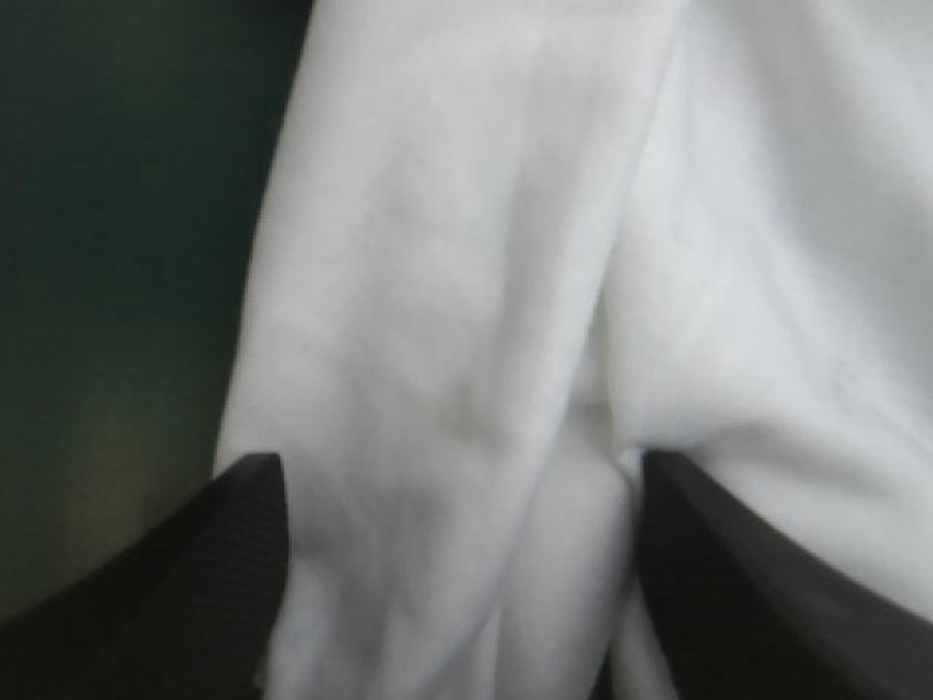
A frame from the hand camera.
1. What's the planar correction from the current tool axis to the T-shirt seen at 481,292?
Right 2 millimetres / up 35 millimetres.
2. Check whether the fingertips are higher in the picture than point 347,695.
Yes.
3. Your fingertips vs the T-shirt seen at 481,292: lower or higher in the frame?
Lower.
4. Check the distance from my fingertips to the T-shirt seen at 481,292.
Around 36 millimetres.
